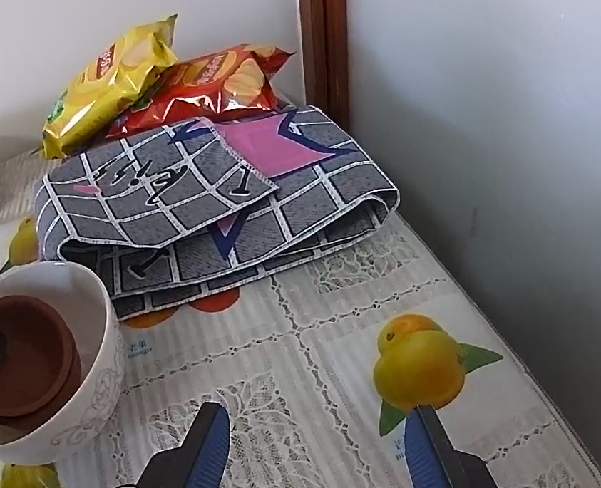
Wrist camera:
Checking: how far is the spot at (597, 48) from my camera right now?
Close to 23 cm.

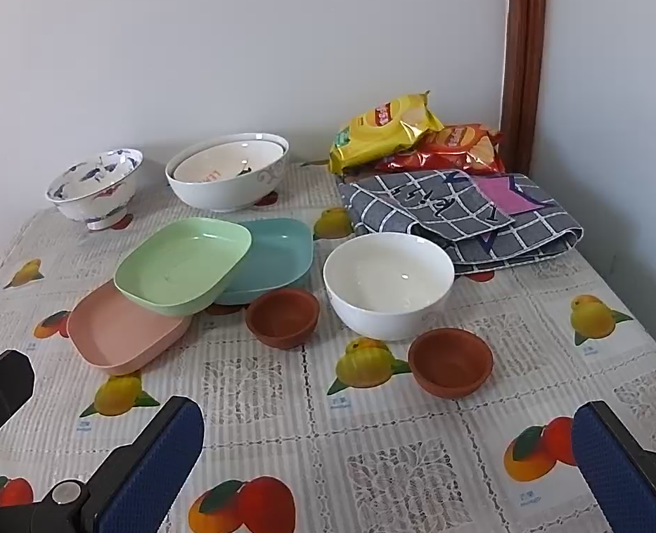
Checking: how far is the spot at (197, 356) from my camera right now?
Close to 41 cm.

